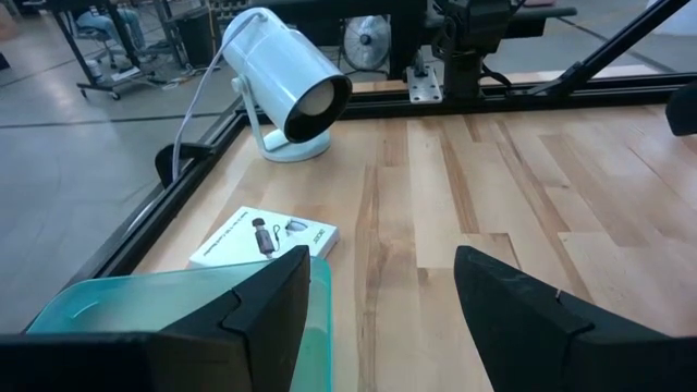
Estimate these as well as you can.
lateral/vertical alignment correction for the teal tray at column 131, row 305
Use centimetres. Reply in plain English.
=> In the wrist camera view, aligning the jaws with the teal tray at column 131, row 305 takes a move of 17.0 cm left and 10.3 cm down.
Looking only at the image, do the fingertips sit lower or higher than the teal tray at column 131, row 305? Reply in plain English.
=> The fingertips are higher in the image.
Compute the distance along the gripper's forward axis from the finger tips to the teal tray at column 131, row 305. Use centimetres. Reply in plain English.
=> In the pointing direction, the distance still to close between the jaws and the teal tray at column 131, row 305 is 11.4 cm.
